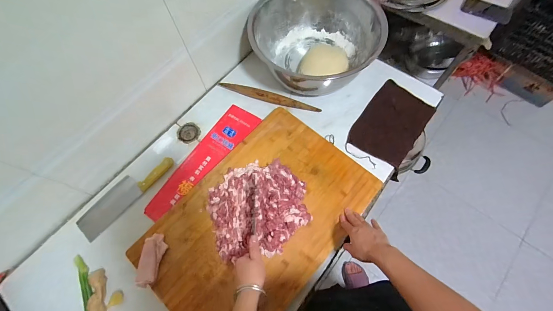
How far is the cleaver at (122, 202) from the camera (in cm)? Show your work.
Edge pixels: (84, 235), (167, 157)
Actual size ~ 30.9 cm
Size in the image = sqrt((167 - 84)**2 + (235 - 157)**2) = 114 px
Focal length ~ 250 px
Distance from the camera = focal length * actual size / size in the image = 250 * 30.9 / 114 = 67.8 cm
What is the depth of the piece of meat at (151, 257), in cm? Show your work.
Edge pixels: (159, 233), (142, 287)
Actual size ~ 13.2 cm
Size in the image = sqrt((159 - 142)**2 + (287 - 233)**2) = 57 px
Distance from the camera = focal length * actual size / size in the image = 250 * 13.2 / 57 = 57.9 cm
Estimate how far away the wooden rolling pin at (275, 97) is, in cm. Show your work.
Edge pixels: (219, 82), (320, 111)
Actual size ~ 32.7 cm
Size in the image = sqrt((320 - 219)**2 + (111 - 82)**2) = 105 px
Distance from the camera = focal length * actual size / size in the image = 250 * 32.7 / 105 = 77.9 cm
